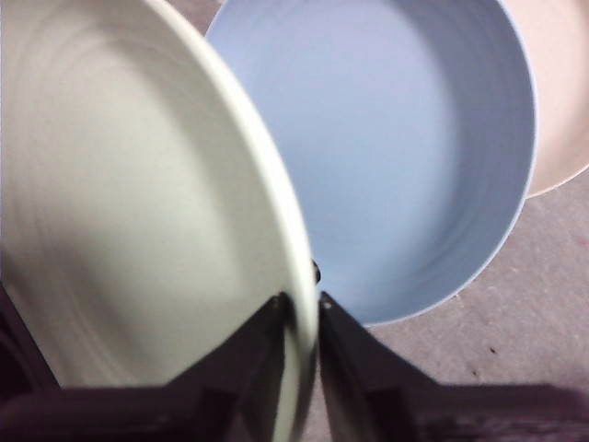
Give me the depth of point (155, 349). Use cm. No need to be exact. About 18 centimetres
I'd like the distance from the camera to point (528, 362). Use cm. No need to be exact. About 30 centimetres
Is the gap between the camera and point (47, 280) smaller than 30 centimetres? Yes
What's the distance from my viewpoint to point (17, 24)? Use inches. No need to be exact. About 6 inches
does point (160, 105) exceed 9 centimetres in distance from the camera Yes
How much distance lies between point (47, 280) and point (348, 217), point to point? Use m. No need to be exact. About 0.16 metres
